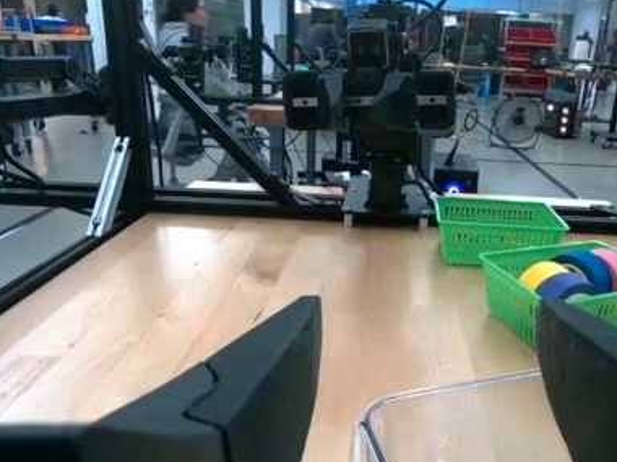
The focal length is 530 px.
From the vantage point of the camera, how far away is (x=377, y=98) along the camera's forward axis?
0.56m

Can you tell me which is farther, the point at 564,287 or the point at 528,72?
the point at 528,72

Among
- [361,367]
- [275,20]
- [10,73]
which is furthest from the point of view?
[275,20]

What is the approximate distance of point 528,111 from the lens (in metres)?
4.32

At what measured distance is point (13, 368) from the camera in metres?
0.43

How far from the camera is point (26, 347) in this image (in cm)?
46.2

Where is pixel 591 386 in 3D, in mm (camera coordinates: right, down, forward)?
(45, 25, 77)

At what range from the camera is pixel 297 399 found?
0.09 meters

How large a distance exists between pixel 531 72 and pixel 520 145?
61.8 centimetres

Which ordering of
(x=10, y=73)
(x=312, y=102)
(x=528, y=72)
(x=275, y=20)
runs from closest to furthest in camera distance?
(x=312, y=102) < (x=10, y=73) < (x=275, y=20) < (x=528, y=72)

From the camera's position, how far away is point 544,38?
4.10m

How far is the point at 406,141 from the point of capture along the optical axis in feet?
2.30

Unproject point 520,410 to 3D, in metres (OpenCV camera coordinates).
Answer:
(0.154, 0.131, 0.363)

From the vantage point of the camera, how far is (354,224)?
2.480 feet

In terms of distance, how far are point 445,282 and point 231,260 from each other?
251 mm

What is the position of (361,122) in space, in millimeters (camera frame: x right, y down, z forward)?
(61, -123, 595)

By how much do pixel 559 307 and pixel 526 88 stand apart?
192.02 inches

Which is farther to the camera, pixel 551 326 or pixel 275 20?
pixel 275 20

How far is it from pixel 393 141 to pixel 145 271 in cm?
34.7

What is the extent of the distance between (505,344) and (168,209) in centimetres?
54.0

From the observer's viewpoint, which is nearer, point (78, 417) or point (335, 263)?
point (78, 417)

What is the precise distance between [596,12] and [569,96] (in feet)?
2.40

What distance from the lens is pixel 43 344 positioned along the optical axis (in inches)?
18.37
